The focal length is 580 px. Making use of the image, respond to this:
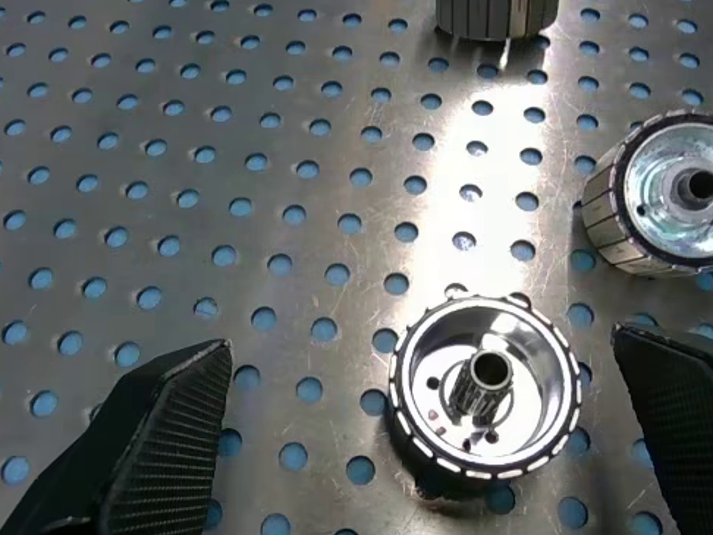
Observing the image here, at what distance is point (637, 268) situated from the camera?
134mm

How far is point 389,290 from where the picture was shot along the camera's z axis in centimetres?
14.3

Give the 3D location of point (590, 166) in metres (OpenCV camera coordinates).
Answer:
(0.065, -0.028, 0.158)

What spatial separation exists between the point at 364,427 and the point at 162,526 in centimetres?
6.1

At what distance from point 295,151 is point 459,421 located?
0.302ft

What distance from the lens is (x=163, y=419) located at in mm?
75

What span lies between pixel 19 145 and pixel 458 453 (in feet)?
0.517

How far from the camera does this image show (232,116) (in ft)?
0.572

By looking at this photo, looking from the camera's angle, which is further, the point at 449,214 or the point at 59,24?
the point at 59,24

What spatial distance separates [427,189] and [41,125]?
0.121 metres

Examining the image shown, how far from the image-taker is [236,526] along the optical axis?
11.8 centimetres

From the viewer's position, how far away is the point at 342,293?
143 mm

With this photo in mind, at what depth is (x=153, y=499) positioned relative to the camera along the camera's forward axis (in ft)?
0.230

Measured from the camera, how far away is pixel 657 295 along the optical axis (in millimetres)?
138

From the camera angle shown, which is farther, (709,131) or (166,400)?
(709,131)

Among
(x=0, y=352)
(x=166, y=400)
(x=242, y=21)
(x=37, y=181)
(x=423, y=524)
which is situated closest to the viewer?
(x=166, y=400)

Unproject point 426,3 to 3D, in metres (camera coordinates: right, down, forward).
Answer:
(0.024, -0.089, 0.194)

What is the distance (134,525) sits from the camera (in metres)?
0.066

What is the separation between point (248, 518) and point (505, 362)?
0.062 m

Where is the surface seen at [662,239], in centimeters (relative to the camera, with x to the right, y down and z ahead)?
(6.7, -0.6, 12.3)

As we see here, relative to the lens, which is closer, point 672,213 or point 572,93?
point 672,213

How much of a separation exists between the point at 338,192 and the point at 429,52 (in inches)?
2.39

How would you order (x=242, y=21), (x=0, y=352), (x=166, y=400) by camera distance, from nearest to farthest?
(x=166, y=400) < (x=0, y=352) < (x=242, y=21)
